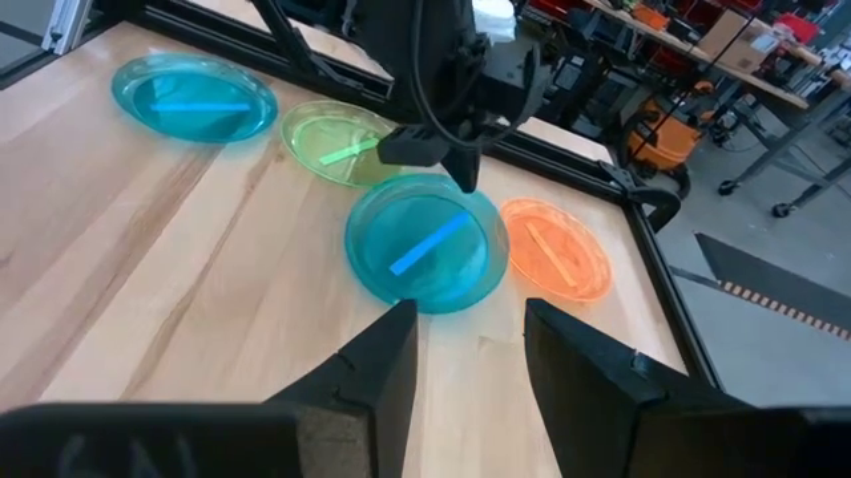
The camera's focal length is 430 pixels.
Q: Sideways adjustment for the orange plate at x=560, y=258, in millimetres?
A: 147 millimetres to the right
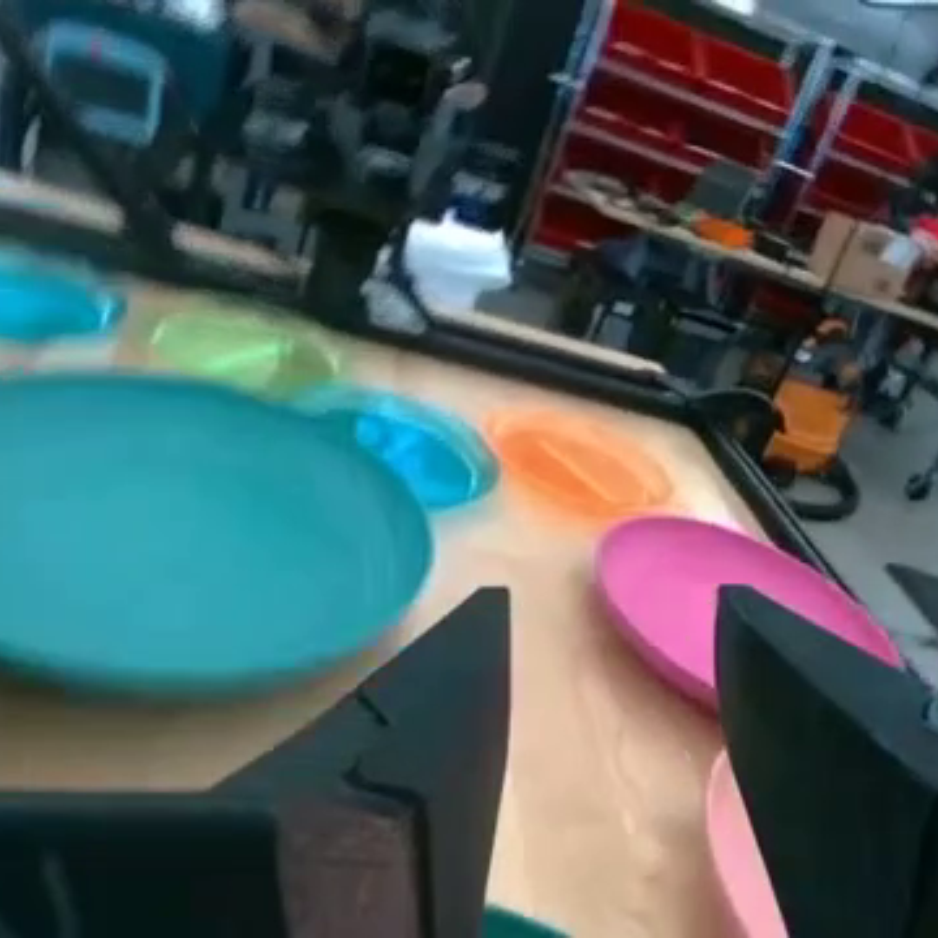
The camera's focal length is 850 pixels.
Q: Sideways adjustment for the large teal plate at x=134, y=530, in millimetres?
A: 201 millimetres to the left
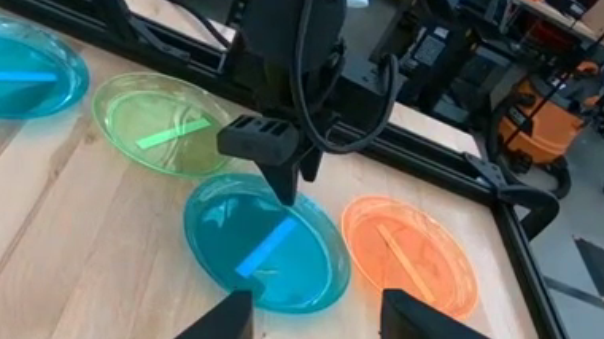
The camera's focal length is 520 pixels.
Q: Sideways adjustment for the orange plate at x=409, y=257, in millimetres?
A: 136 millimetres to the right
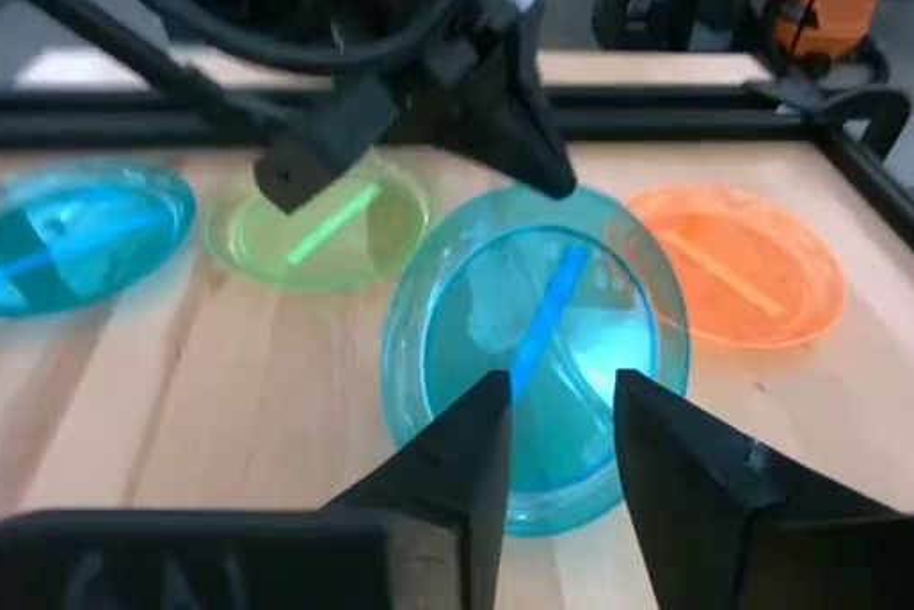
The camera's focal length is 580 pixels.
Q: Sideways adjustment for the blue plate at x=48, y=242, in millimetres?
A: 301 millimetres to the left
